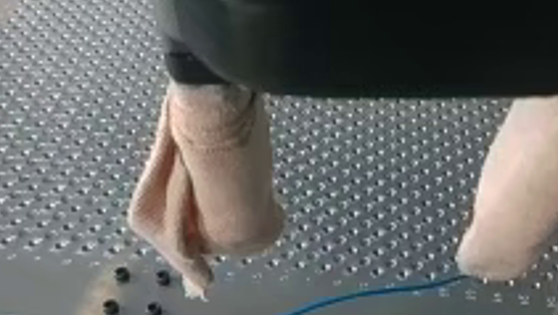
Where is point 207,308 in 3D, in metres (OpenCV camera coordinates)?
(-0.050, 0.107, 0.573)

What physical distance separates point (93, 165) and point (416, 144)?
0.28m

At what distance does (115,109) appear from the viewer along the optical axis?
0.74m

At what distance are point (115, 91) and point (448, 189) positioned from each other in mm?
323

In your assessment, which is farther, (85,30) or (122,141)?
(85,30)

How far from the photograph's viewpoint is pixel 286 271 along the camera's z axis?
1.971ft

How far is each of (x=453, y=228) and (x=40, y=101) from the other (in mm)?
389

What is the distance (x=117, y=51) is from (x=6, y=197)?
218mm

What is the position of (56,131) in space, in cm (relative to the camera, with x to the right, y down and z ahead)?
(-19.3, -2.3, 71.9)

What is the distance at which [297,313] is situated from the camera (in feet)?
1.86

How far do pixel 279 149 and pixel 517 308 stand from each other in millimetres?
248

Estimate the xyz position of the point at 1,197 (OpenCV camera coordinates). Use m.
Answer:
(-0.219, 0.032, 0.655)

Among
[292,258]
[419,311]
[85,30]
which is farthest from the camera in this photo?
[85,30]

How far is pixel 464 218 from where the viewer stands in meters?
0.65

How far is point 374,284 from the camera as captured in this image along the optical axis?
0.59 m

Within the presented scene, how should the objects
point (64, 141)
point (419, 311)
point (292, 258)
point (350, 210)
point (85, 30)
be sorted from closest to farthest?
1. point (419, 311)
2. point (292, 258)
3. point (350, 210)
4. point (64, 141)
5. point (85, 30)

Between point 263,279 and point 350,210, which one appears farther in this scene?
point 350,210

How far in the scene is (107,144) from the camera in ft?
2.32

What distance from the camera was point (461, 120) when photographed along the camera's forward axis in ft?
2.46

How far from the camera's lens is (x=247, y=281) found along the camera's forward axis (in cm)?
59.2

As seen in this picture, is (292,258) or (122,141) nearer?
(292,258)

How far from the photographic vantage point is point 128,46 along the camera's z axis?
32.45 inches
